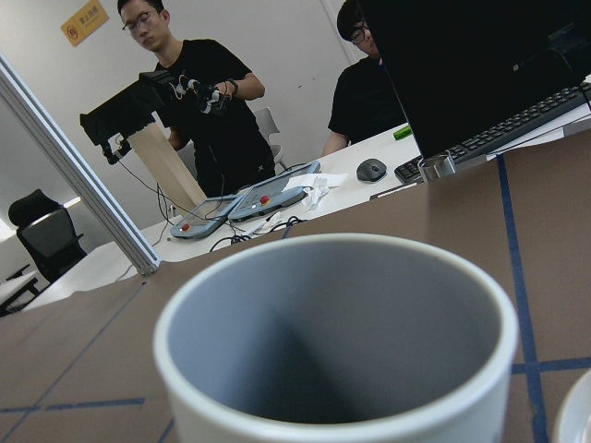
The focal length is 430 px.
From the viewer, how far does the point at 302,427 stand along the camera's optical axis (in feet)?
0.279

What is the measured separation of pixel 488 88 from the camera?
0.677 metres

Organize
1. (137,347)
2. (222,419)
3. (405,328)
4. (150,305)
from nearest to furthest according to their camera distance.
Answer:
(222,419) → (405,328) → (137,347) → (150,305)

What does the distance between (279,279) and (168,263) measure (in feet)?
3.173

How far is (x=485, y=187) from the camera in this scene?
24.29 inches

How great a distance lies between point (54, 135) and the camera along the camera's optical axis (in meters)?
0.873

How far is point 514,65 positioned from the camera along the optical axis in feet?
2.185

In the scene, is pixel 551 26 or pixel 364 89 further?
pixel 364 89

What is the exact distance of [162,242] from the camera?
1.672 meters

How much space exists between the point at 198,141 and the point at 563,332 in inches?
67.75

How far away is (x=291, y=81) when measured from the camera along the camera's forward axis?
2.620 metres

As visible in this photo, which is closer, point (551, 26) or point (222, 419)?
point (222, 419)

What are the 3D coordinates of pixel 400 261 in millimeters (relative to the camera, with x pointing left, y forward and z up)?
(-31, 128, -12)

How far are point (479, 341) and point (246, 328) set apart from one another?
66 millimetres

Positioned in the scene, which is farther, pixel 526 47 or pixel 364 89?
pixel 364 89

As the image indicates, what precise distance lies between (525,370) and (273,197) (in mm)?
1008

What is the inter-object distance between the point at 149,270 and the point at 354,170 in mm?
632

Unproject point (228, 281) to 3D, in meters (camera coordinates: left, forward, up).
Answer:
(0.020, 0.125, -0.018)

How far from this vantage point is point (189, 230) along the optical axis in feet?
4.860

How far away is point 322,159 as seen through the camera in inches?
59.30

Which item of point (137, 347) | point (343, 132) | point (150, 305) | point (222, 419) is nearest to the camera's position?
point (222, 419)

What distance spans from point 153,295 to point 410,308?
0.871 metres

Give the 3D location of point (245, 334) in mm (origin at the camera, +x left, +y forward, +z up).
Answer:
(16, 131, -35)
